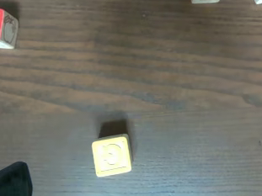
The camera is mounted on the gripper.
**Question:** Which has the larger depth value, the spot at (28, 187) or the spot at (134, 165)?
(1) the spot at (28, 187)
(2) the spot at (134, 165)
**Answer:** (2) the spot at (134, 165)

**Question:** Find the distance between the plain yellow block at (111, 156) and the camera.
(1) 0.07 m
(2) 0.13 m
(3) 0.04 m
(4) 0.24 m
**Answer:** (4) 0.24 m

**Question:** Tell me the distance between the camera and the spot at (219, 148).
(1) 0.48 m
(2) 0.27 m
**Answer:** (2) 0.27 m

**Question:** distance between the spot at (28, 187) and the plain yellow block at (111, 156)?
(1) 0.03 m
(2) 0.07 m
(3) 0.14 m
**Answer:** (3) 0.14 m

